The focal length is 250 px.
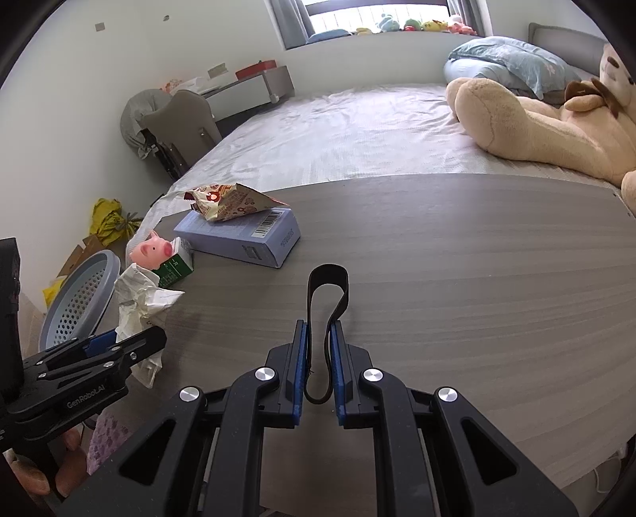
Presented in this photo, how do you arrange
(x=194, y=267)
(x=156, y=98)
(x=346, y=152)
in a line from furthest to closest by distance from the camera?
(x=156, y=98) > (x=346, y=152) > (x=194, y=267)

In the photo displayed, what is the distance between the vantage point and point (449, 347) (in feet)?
0.41

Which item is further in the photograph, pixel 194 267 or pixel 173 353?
pixel 194 267

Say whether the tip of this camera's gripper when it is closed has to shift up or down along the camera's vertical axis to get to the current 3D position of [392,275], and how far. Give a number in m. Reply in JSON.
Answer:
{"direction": "up", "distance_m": 0.030}

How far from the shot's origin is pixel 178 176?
143.3 centimetres

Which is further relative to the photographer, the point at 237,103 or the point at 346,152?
the point at 237,103

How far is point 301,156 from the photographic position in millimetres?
599

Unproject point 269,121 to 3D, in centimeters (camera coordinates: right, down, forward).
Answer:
(-23.7, -70.2, 102.5)

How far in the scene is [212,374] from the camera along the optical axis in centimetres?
15.3

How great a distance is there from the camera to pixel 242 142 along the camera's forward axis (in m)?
0.88

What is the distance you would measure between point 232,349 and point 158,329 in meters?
0.06

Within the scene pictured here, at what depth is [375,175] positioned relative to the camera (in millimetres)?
447

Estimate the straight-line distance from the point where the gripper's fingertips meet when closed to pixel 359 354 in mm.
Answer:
42

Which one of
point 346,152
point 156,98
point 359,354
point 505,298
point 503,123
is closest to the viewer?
point 359,354

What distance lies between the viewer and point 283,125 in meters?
0.91

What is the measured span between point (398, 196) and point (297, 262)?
12.2cm

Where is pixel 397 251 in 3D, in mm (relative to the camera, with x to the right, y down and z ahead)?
(62, -11, 184)

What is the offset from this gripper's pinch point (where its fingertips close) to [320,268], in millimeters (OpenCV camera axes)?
(0, -35, 5)

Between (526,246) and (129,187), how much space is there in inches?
74.50

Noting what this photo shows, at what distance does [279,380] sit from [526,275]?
182 millimetres

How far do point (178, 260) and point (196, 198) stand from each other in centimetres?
6.6

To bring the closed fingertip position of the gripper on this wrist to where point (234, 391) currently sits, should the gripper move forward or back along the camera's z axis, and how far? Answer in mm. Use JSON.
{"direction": "back", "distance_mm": 64}

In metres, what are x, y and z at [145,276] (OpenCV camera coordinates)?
(-0.133, 0.008, 0.154)

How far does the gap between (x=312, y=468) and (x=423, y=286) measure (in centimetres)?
13.6

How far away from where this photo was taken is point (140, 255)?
19.5cm

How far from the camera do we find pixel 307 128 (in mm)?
771

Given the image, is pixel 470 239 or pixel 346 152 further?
pixel 346 152
